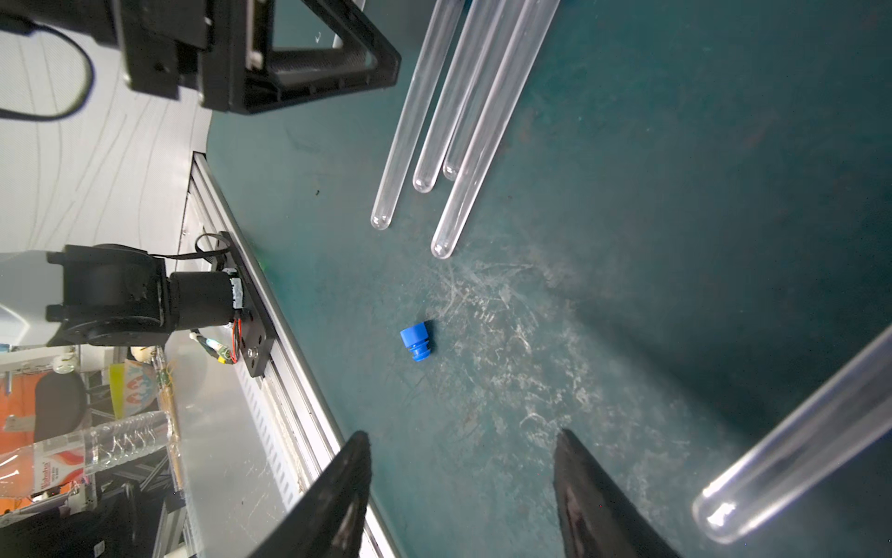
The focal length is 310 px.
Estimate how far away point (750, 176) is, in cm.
11.2
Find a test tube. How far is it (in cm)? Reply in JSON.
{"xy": [425, 64], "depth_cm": 20.7}
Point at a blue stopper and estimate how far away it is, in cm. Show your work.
Pixel: (413, 335)
Edges: (411, 327), (424, 358)
Apparent size = √((424 − 411)² + (358 − 327)²) = 34 px
Actual size ≈ 2.1 cm
Distance from the camera = focal length × actual size / apparent size = 310 × 2.1 / 34 = 19.1 cm
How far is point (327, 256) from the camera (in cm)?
28.1
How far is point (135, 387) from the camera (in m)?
0.619
